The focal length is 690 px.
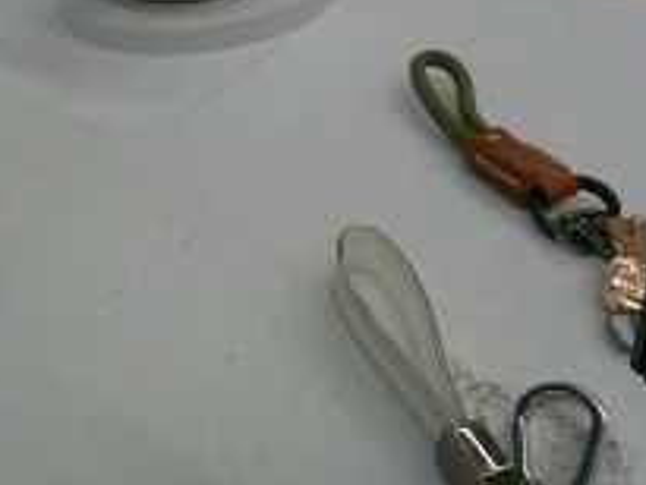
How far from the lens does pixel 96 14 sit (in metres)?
0.363

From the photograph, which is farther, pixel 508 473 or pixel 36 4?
pixel 36 4

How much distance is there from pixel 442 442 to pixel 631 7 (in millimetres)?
290

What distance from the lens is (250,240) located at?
0.787 feet

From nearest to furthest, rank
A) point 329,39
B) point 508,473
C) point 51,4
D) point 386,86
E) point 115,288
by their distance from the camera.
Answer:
point 508,473 < point 115,288 < point 386,86 < point 329,39 < point 51,4

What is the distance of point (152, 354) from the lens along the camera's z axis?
0.203m

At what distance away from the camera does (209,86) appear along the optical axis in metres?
0.322

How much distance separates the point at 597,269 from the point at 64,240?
0.592 ft

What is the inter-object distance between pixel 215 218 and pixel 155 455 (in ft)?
0.316

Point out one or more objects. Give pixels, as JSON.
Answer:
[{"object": "white strap keyring", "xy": [439, 382]}, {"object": "olive keyring", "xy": [496, 152]}]

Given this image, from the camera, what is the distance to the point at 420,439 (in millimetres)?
183

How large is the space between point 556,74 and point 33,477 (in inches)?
10.65

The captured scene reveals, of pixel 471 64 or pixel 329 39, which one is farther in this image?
pixel 329 39

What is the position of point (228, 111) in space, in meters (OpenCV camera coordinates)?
(-0.043, -0.059, 0.305)

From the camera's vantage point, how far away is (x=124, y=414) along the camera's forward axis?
187 mm

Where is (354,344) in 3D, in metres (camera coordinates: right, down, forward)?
(0.008, 0.030, 0.206)

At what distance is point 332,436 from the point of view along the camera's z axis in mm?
183

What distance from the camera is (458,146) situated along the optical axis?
27.8 centimetres
